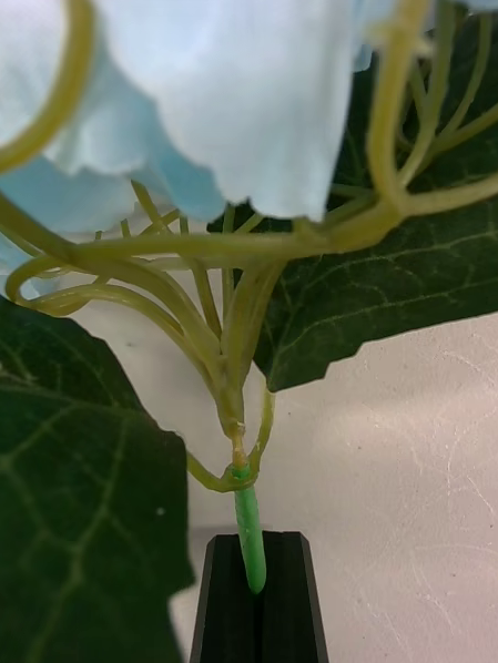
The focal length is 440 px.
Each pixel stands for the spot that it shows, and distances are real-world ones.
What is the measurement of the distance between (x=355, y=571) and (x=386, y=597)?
0.010 meters

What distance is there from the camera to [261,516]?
110mm

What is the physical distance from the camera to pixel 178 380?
0.353 feet

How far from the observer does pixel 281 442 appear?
0.107 m

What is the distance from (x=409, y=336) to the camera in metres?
0.101

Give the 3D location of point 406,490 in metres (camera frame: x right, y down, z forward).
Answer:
(0.038, 0.039, 0.106)

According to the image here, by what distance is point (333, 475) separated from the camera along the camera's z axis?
0.351ft

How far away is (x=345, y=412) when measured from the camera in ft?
0.343

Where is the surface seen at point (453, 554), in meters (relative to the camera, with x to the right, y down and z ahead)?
(0.051, 0.055, 0.107)

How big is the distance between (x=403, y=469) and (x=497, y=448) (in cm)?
2.2

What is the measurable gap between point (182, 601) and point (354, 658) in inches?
1.87

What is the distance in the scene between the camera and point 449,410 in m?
0.102

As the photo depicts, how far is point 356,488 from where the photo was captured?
0.107 metres

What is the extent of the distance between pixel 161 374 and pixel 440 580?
0.087 m
